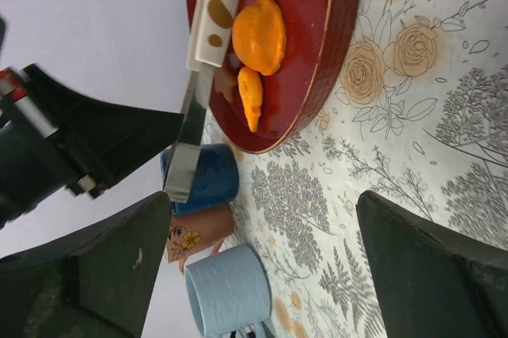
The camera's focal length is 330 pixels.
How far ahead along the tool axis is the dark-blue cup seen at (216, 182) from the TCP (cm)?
~16.6 centimetres

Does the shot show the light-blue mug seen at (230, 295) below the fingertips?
yes

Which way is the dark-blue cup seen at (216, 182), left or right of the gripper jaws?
left

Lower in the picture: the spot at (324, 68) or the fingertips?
the fingertips

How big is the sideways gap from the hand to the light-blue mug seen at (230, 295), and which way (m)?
left 0.041 metres

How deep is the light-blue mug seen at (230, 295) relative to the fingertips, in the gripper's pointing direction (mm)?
~43 millimetres

